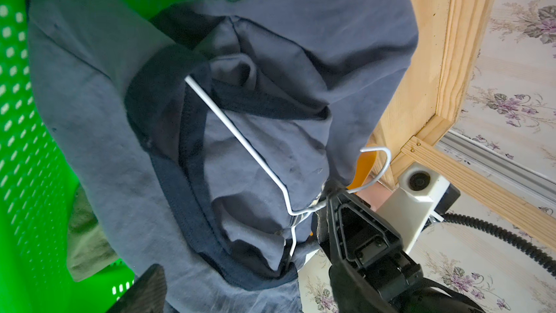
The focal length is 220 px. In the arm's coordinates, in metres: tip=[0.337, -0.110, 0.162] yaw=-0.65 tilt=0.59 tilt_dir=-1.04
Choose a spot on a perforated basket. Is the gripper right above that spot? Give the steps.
Perforated basket: pixel (8, 181)
Spot straight below the gripper: (199, 182)
Error right in the picture ≈ -0.077 m
Error up in the picture ≈ 0.029 m
Picture right, in the arm's axes = (cos(yaw), sin(yaw)) = (cos(-0.65), sin(-0.65)) = (0.796, -0.605)
Picture up, in the arm's axes = (-sin(yaw), cos(yaw)) = (0.605, 0.796)
Move = error right × picture right + error up × picture up = -0.077 × (0.796, -0.605) + 0.029 × (0.605, 0.796) = (-0.044, 0.070) m
New position = tip + move = (0.337, -0.110) + (-0.044, 0.070) = (0.293, -0.040) m
Length of the move = √((-0.044)² + 0.070²) = 0.083 m
Lined up (within 0.02 m)? 0.083 ≥ 0.02, so no
